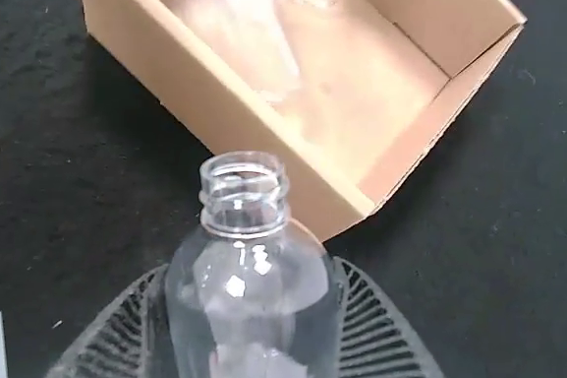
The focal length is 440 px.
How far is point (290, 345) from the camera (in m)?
0.107
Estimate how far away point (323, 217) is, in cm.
18.5
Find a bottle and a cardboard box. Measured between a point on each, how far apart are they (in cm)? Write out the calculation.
Bottle: at (254, 289), depth ≈ 10.5 cm
Cardboard box: at (432, 43), depth ≈ 25.7 cm
Difference across the image ≈ 15.8 cm
Depth difference = 25.7 - 10.5 = 15.2 cm
Straight-line distance = sqrt(difference across the image^2 + depth difference^2) = sqrt(15.8^2 + 15.2^2) = 21.9 cm
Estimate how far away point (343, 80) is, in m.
0.246
